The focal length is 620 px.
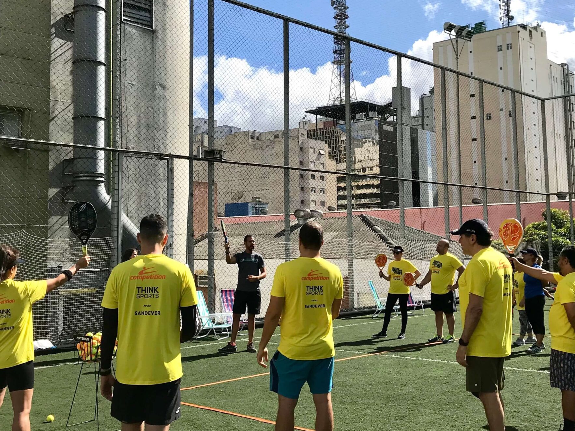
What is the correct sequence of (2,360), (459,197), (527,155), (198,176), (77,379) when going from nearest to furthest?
(2,360) → (77,379) → (198,176) → (459,197) → (527,155)

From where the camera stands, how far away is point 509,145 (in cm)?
5592

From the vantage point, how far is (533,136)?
5666cm

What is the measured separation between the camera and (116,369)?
378 centimetres

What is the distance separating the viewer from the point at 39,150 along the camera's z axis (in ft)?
40.0

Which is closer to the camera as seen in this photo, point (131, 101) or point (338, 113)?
point (131, 101)

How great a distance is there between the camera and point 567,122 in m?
21.8

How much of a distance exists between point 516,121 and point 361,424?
58.5ft

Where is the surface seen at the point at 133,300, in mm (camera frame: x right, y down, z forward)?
(-954, 526, 3787)

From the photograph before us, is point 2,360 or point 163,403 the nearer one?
point 163,403

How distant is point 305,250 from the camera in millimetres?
4867

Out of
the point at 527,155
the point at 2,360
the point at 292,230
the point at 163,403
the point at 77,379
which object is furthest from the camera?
the point at 527,155

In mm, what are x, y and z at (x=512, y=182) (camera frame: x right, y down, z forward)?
(18572, -2752, 52658)

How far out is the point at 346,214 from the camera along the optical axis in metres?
16.2

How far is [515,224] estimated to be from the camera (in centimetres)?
808

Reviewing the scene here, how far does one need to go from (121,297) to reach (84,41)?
9.42 meters

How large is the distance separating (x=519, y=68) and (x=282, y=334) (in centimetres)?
7004

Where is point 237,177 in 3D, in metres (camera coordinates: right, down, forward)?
(-1.08, -0.82, 13.28)

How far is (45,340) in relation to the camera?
35.4 ft

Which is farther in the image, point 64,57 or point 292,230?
point 292,230

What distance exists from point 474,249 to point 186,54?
9003mm

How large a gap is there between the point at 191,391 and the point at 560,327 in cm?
433

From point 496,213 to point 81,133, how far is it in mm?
26465
